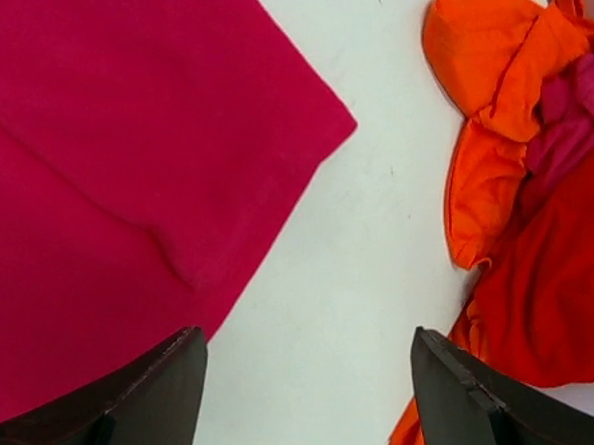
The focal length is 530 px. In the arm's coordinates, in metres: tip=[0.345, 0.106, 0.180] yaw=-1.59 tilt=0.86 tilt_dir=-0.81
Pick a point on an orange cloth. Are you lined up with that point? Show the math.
Orange cloth: at (492, 43)
Where the gripper would land if lowered straight down: (98, 232)
Gap right in the picture ≈ 0.332 m
Gap up in the picture ≈ 0.112 m
Picture right, in the arm's axes = (cos(yaw), sin(yaw)) = (cos(-1.59), sin(-1.59)) = (-0.019, -1.000)
Picture up, in the arm's axes = (-sin(yaw), cos(yaw)) = (1.000, -0.019)
Move = gap right * picture right + gap up * picture up = 0.332 * (-0.019, -1.000) + 0.112 * (1.000, -0.019) = (0.106, -0.334) m
Target = tip + move = (0.345, 0.106) + (0.106, -0.334) = (0.451, -0.228) m
Length of the move = sqrt(0.106^2 + (-0.334)^2) = 0.350 m
Lined up (within 0.02 m)? 0.350 >= 0.02, so no
